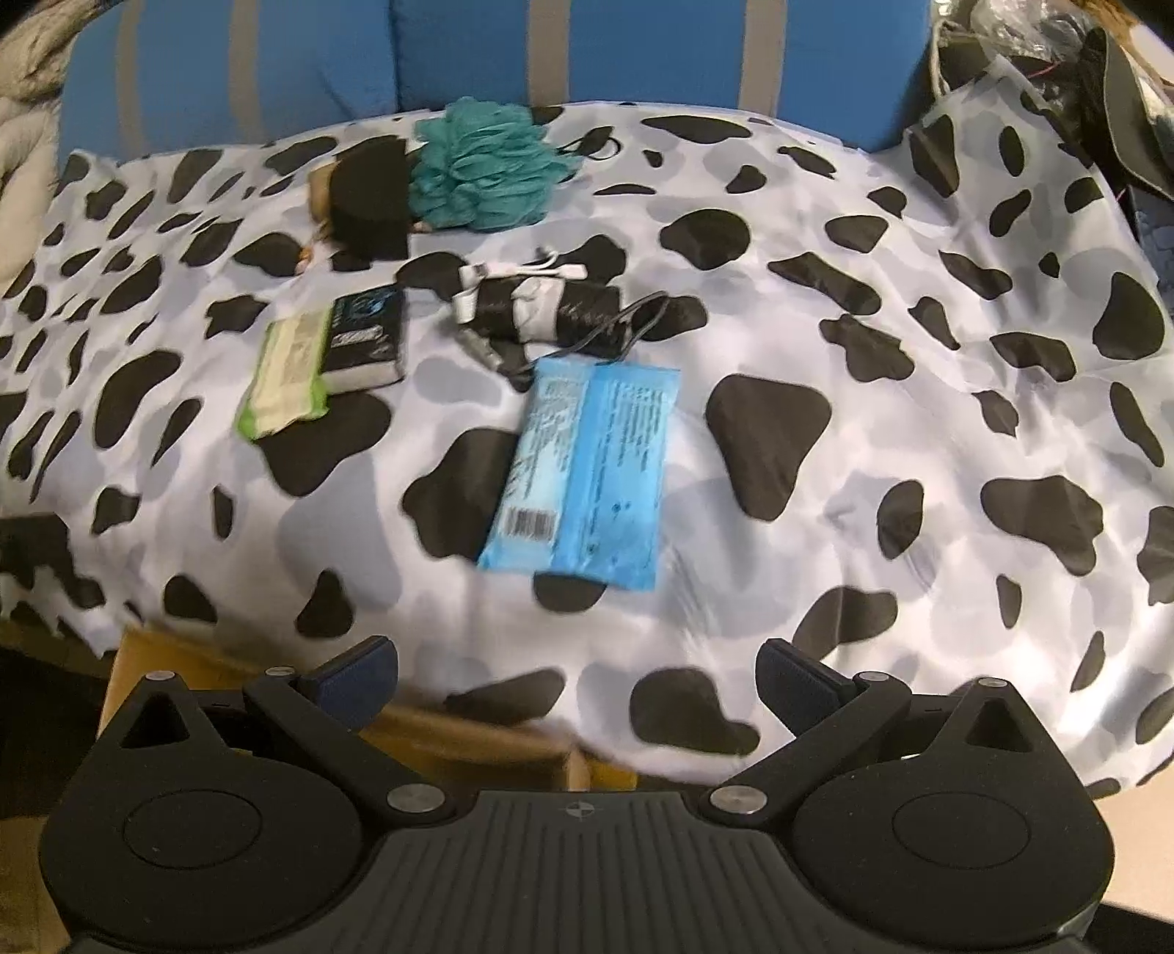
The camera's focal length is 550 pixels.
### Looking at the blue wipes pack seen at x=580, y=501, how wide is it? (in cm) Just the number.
7.3

